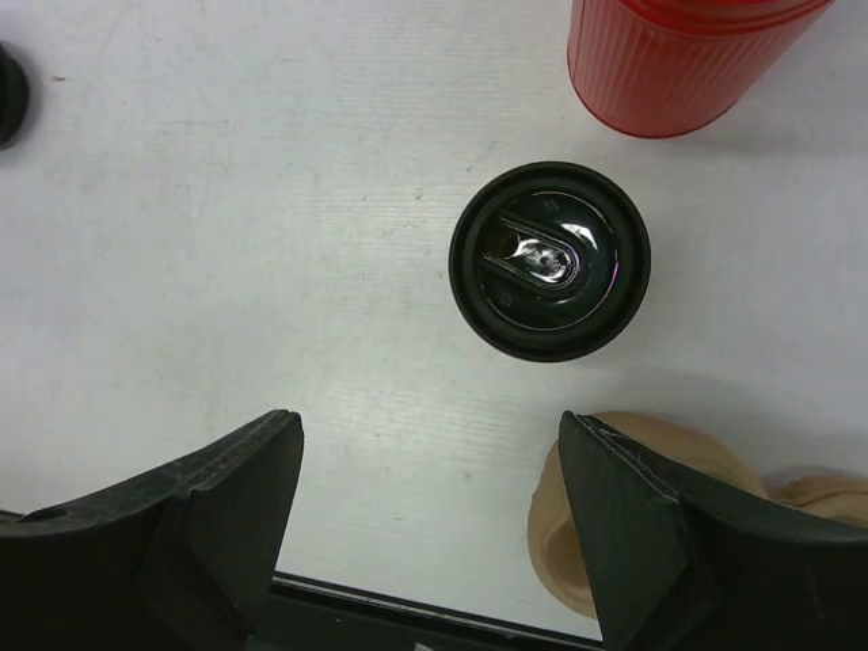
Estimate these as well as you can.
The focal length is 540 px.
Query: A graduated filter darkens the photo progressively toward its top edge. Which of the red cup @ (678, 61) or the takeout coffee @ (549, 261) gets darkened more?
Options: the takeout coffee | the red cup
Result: the red cup
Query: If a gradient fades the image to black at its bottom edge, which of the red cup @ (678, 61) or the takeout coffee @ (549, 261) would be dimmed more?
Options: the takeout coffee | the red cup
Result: the takeout coffee
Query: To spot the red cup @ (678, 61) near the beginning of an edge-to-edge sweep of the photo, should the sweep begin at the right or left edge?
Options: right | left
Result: right
